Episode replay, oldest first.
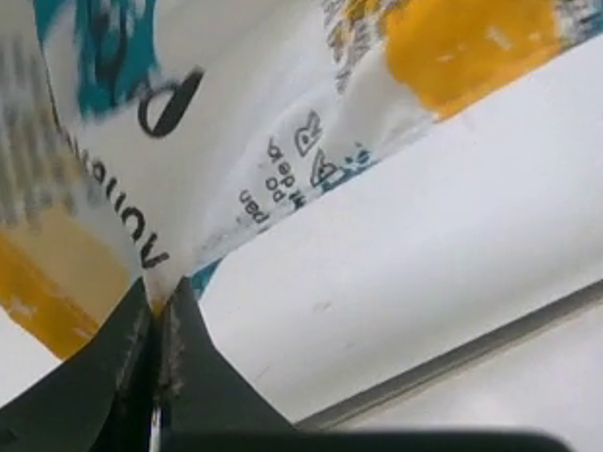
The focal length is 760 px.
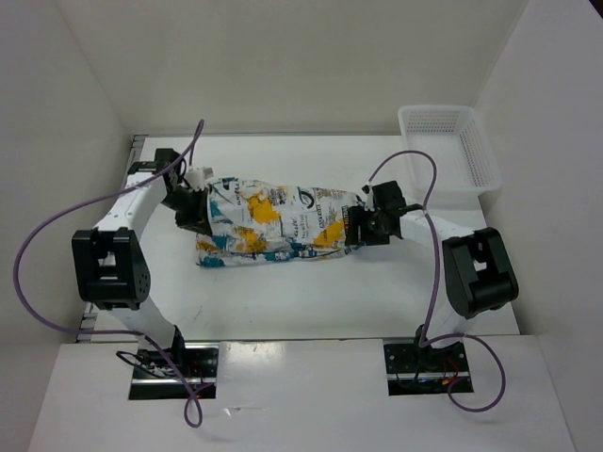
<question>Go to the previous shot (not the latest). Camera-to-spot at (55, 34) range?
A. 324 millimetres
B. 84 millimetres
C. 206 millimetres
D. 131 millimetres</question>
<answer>C. 206 millimetres</answer>
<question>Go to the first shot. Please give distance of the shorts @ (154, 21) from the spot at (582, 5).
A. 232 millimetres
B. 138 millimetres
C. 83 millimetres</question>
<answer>B. 138 millimetres</answer>
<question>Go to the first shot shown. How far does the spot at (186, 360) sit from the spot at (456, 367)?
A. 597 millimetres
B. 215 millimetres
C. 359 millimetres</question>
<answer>C. 359 millimetres</answer>
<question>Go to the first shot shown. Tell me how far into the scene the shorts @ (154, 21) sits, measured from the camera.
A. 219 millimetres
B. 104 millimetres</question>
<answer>A. 219 millimetres</answer>
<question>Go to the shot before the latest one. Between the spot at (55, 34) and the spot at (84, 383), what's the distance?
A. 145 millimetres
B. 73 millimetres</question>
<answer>A. 145 millimetres</answer>
